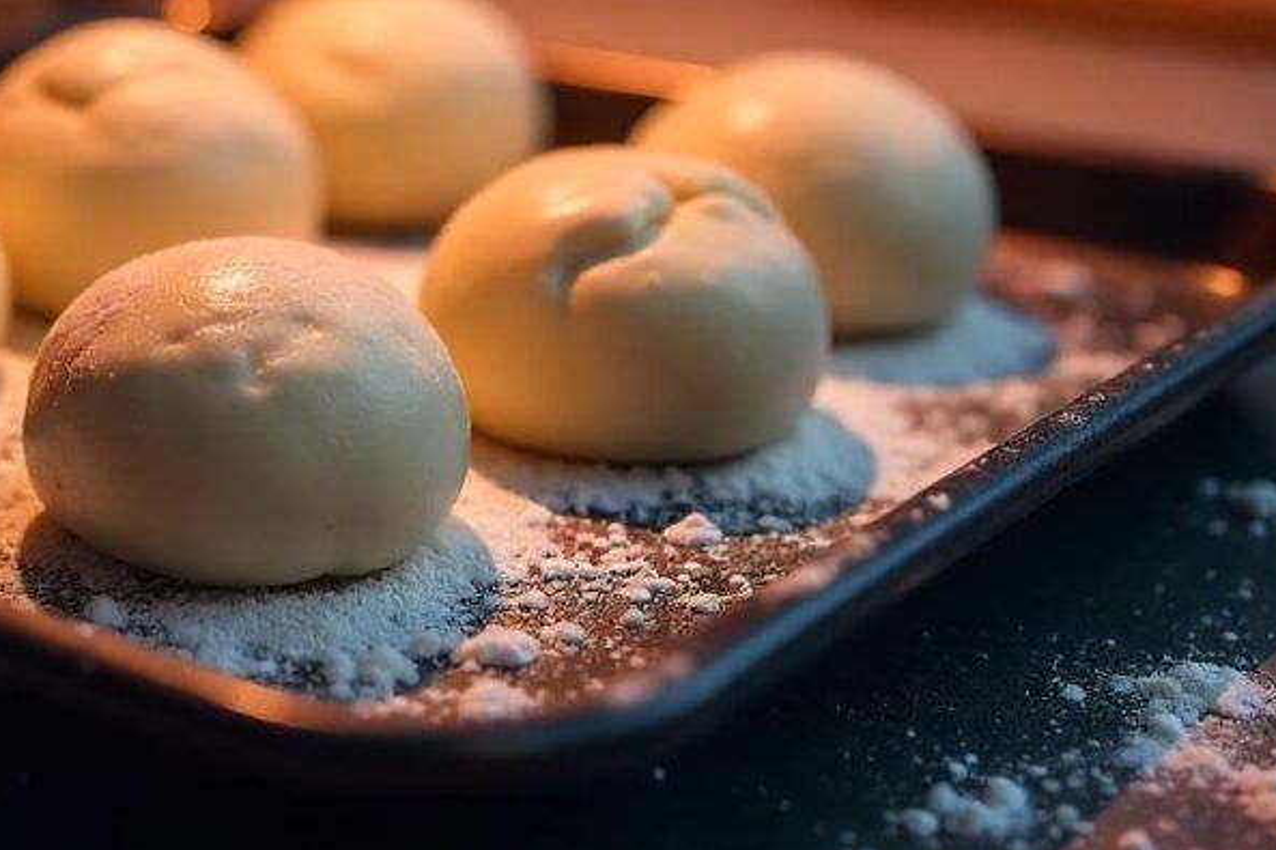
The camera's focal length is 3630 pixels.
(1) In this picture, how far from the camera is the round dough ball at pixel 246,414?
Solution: The image puts the round dough ball at pixel 246,414 at a depth of 56.7cm.
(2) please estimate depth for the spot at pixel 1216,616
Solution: Relative to the camera, the spot at pixel 1216,616 sits at a depth of 58.1cm.
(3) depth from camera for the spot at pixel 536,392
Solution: The spot at pixel 536,392 sits 62.4cm from the camera.
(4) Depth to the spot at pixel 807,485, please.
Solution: From where the picture was taken, the spot at pixel 807,485 is about 61.9cm away.
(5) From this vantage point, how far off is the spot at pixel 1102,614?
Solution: The camera is separated from the spot at pixel 1102,614 by 58.0cm.
